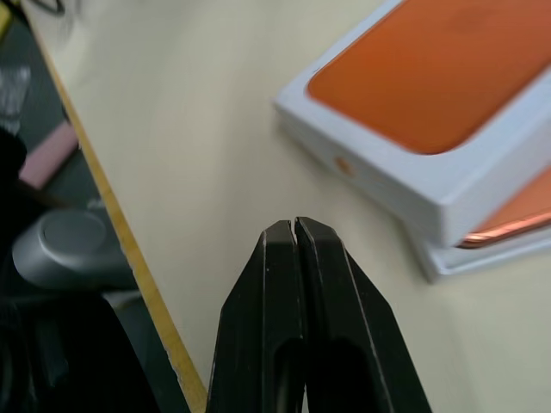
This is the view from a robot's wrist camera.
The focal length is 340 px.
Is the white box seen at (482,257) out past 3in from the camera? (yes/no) Yes
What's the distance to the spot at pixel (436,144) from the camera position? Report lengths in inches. 3.8in
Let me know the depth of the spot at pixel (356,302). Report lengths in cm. 6.2cm
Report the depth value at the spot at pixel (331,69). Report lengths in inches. 5.2in
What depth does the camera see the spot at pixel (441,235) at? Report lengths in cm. 9.6cm
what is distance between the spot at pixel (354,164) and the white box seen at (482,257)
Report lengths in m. 0.048m
